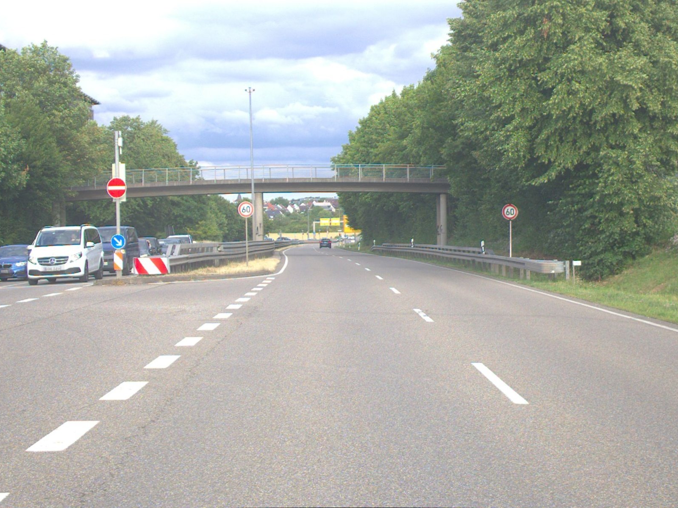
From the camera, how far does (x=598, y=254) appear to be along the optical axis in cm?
4723

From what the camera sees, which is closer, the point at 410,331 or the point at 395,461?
the point at 395,461

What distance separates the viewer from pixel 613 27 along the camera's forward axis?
46.4 m

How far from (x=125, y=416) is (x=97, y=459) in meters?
2.24

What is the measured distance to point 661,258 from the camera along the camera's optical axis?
45606 mm

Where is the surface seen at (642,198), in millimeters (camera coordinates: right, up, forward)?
(9593, 1743, 45903)

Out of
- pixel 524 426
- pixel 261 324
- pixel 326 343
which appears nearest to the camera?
pixel 524 426

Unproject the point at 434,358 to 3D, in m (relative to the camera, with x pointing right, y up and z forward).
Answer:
(1.17, -1.26, 17.68)

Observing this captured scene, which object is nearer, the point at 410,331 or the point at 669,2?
the point at 410,331

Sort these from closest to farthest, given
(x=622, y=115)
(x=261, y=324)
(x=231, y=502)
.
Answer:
(x=231, y=502) < (x=261, y=324) < (x=622, y=115)

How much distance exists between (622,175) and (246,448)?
37.3 meters

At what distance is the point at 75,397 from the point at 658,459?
5836mm

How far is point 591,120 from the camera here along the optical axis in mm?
46471

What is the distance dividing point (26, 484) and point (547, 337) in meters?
13.3

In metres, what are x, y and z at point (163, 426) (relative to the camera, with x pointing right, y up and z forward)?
(-1.40, -1.37, 11.61)

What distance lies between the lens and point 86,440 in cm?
1061

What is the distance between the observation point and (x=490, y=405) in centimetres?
1293

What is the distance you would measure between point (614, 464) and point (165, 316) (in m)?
17.3

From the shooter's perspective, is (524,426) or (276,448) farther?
(524,426)

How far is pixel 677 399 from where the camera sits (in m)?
13.4

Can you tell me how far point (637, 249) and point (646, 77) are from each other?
5.83 m

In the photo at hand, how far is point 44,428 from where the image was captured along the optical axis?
11288 mm

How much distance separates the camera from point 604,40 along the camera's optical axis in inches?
1791
